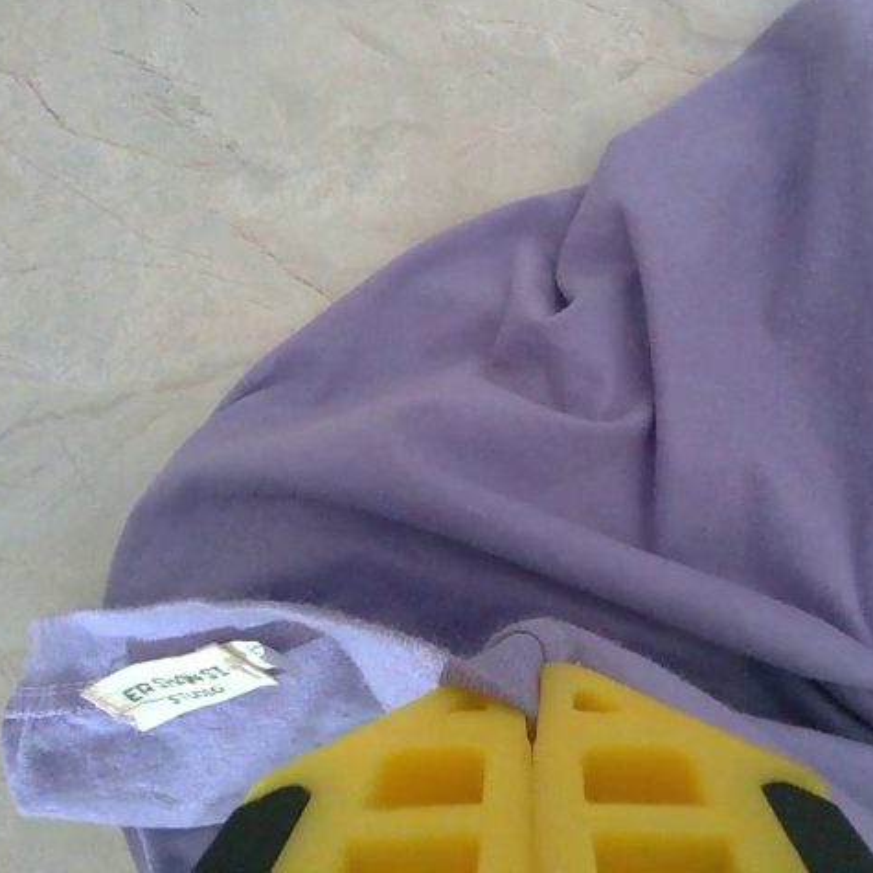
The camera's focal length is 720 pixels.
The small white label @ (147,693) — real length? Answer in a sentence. That's around 4.0 cm.
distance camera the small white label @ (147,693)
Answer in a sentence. I'd say 16.0 cm.
